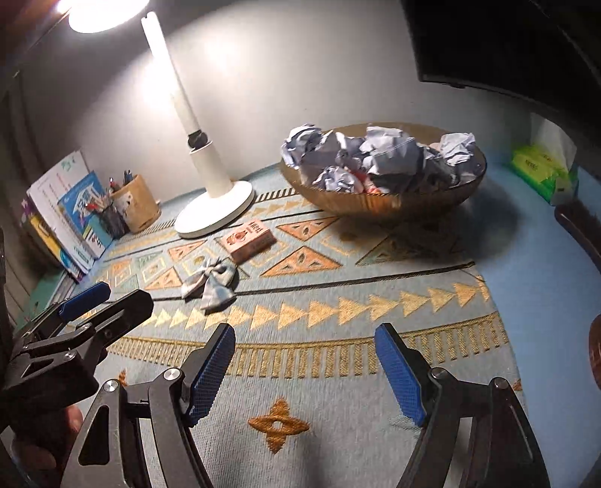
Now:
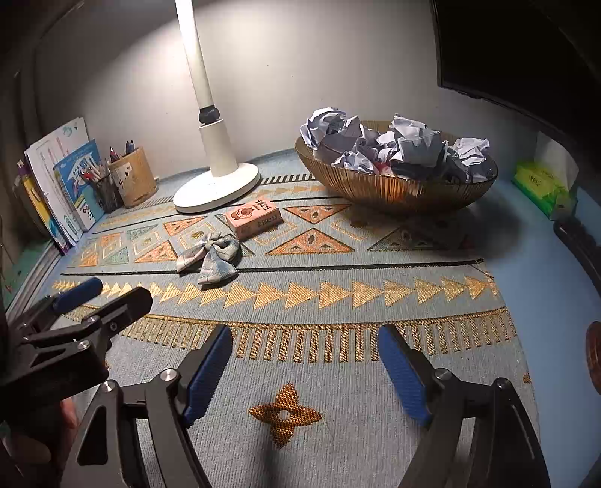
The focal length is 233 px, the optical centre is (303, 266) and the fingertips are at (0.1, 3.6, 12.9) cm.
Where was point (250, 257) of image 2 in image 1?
[246, 280]
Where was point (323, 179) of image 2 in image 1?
[307, 197]
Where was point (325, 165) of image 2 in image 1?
[306, 185]
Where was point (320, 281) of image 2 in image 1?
[310, 300]
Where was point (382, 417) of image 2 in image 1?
[364, 427]
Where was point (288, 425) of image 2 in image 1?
[281, 434]
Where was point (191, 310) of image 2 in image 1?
[197, 333]
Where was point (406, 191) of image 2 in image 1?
[385, 204]
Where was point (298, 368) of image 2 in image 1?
[289, 384]
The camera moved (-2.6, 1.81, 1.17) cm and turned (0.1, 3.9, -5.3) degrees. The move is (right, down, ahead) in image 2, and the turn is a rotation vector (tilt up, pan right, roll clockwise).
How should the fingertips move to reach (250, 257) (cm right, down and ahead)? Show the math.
Same point in image 1: (246, 280)
Lens distortion: small
Corrected for the turn = (246, 280) rotated by (-0.1, -3.9, 5.3) degrees = (228, 275)
Shift in x = 228 - 250 = -22 px
Pixels from centre = 228 - 303 = -75 px
Depth = (focal length * move right - pixels from centre * move ahead) / shift = (233 * (-2.6) - (-75) * 1.17) / (-22) = (-605.8 - (-87.75)) / (-22) = -518.05 / (-22) = 23.5 cm
Right of the camera ≈ -5.5 cm
Down from the camera ≈ -0.9 cm
Offset = (right, down, depth) - fingertips = (-5.5, -0.9, 23.5) - (0.1, 3.6, 12.9) = (-5.6, -4.5, 10.6) cm
Between the fingers? no
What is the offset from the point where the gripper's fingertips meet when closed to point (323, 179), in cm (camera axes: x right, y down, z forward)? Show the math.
Same point in image 1: (307, 197)
Lens distortion: small
Corrected for the turn = (307, 197) rotated by (-0.1, -3.9, 5.3) degrees = (297, 197)
Shift in x = 297 - 323 = -26 px
Pixels from centre = 297 - 303 = -6 px
Depth = (focal length * move right - pixels from centre * move ahead) / shift = (233 * (-2.6) - (-6) * 1.17) / (-26) = (-605.8 - (-7.02)) / (-26) = -598.78 / (-26) = 23.0 cm
Right of the camera ≈ 2.1 cm
Down from the camera ≈ -9.1 cm
Offset = (right, down, depth) - fingertips = (2.1, -9.1, 23.0) - (0.1, 3.6, 12.9) = (2.0, -12.7, 10.1) cm
Between the fingers? no
